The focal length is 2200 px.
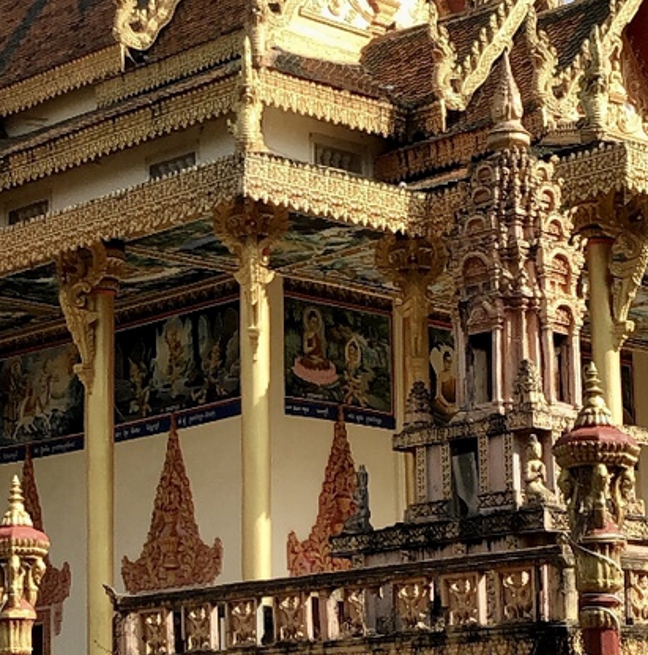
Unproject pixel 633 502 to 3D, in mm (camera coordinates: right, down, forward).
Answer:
(1887, 1070, 13460)

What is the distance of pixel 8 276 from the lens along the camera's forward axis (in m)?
21.6

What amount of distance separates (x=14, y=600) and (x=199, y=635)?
161cm

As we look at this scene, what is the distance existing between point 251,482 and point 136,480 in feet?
15.0

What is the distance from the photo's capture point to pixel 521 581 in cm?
1155

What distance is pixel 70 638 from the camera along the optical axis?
889 inches

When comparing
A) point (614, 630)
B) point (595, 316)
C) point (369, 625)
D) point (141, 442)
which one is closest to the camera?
point (614, 630)

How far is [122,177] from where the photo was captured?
75.6 ft

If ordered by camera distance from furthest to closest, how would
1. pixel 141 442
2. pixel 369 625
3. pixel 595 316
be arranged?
pixel 141 442, pixel 595 316, pixel 369 625

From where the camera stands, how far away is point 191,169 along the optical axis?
19.2m

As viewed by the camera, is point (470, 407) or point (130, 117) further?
point (130, 117)

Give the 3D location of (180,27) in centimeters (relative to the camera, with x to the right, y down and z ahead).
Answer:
(-155, -322, 2390)

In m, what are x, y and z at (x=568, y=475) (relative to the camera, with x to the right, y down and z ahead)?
(1.12, 0.68, 10.11)

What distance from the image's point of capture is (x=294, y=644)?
12509mm

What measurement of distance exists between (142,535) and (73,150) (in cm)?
410

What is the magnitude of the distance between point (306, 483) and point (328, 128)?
3.52 m

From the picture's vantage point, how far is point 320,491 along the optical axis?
21.6 m

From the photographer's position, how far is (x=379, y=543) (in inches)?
531

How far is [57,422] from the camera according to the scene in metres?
23.5

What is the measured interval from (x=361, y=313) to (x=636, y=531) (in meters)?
9.98

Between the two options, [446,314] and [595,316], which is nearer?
[595,316]

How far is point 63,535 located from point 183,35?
5.48 metres

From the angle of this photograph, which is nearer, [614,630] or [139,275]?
[614,630]
